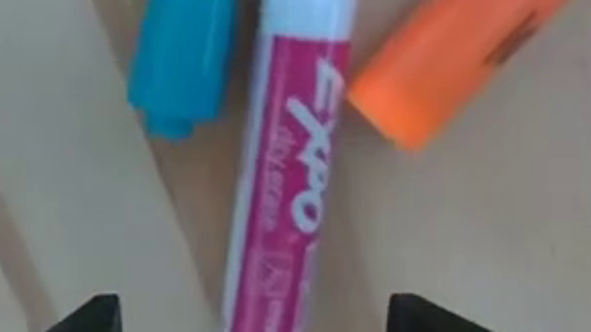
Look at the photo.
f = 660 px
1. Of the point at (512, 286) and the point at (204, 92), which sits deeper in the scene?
The point at (512, 286)
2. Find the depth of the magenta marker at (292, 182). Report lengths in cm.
12.2 cm
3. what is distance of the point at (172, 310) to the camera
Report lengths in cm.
14.8 cm
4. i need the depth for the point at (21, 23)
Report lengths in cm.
12.8 cm
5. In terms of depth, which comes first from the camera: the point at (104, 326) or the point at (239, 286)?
The point at (104, 326)
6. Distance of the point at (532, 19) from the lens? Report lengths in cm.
11.8 cm
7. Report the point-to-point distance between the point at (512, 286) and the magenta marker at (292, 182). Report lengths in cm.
5.9 cm
